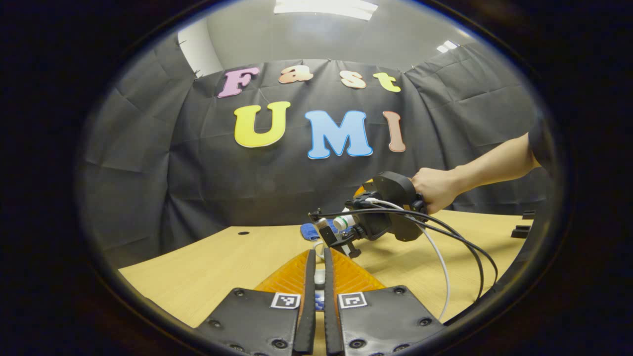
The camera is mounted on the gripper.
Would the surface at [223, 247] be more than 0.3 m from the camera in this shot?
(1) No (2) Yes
(2) Yes
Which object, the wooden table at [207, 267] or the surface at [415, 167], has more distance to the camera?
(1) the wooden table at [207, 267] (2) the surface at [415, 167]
(2) the surface at [415, 167]
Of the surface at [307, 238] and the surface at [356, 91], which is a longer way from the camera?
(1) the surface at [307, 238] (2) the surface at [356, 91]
(2) the surface at [356, 91]
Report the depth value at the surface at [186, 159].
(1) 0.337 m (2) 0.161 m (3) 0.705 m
(3) 0.705 m
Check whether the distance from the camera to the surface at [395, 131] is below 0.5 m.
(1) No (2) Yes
(1) No
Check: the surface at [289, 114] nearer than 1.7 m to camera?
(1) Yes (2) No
(1) Yes
